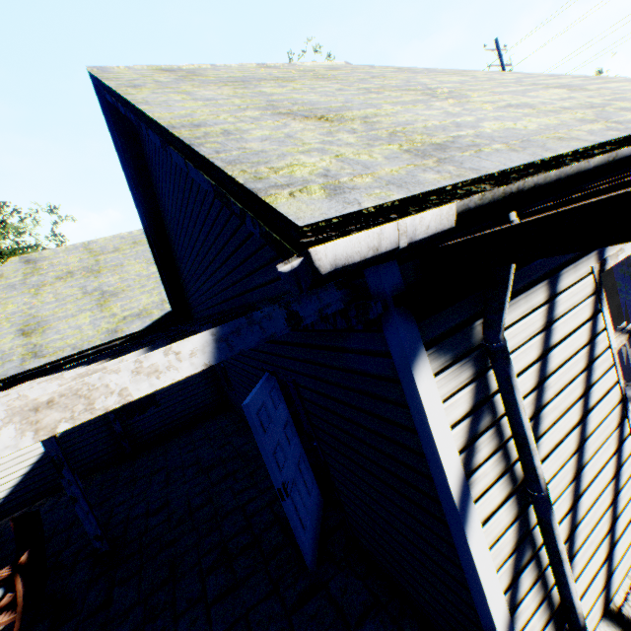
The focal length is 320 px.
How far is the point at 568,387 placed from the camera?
2.40 meters

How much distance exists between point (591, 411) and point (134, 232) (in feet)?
53.8

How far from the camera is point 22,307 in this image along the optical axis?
34.0 feet

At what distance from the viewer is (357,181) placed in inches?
60.3

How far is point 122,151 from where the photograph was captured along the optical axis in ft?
20.5

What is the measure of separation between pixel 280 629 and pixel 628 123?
582 centimetres

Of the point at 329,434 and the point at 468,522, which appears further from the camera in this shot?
the point at 329,434

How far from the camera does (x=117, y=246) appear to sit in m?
13.3

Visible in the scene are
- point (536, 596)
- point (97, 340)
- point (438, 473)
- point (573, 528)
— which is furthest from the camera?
point (97, 340)

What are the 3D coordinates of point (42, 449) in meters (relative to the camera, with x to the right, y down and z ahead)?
(-7.55, 3.70, 8.74)

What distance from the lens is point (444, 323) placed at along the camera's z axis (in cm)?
184

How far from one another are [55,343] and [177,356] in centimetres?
1038

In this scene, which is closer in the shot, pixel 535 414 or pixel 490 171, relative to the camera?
pixel 490 171

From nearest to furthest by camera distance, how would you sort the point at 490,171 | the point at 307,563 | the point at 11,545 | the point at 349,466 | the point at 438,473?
the point at 490,171
the point at 438,473
the point at 349,466
the point at 307,563
the point at 11,545

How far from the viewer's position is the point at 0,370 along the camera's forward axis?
843cm

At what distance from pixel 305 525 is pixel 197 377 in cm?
775

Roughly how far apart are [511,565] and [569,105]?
442cm

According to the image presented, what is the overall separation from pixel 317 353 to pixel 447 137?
1.90 meters

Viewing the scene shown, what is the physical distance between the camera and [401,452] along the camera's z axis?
2131 millimetres

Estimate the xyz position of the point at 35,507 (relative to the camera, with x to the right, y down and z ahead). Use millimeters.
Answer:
(-7385, 5067, 8336)

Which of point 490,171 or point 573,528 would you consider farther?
point 573,528

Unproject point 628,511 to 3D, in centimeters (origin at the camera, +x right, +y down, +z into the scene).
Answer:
(272, 170, 274)

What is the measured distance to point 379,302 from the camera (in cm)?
166
